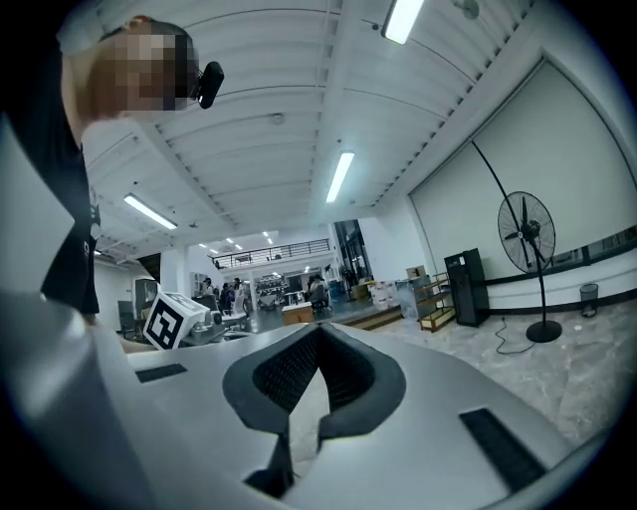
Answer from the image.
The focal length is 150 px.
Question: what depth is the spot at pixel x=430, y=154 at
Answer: 204.1 cm.

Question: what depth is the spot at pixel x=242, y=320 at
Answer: 287.3 cm.

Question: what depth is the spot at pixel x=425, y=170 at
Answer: 227.9 cm.

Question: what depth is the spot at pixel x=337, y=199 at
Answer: 348.8 cm.

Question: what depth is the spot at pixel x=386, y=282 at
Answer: 368.8 cm.

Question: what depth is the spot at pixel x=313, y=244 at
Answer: 495.0 cm.

